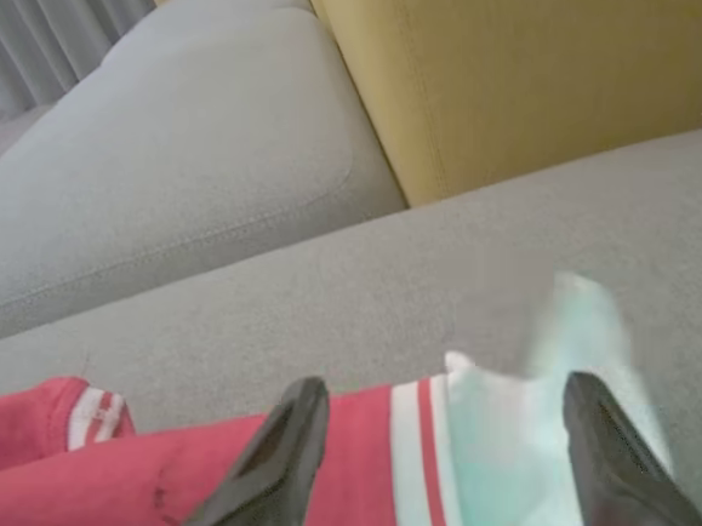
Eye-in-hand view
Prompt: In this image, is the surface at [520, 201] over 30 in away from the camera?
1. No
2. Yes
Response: 1.

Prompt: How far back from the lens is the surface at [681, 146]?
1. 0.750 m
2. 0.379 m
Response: 2.

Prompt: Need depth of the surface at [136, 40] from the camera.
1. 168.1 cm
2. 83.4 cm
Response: 1.

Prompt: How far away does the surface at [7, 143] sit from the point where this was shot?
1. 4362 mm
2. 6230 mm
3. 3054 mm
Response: 3.

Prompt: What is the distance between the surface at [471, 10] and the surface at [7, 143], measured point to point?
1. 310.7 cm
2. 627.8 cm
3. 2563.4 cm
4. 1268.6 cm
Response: 1.

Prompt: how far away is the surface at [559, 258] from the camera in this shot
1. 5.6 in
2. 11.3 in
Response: 2.

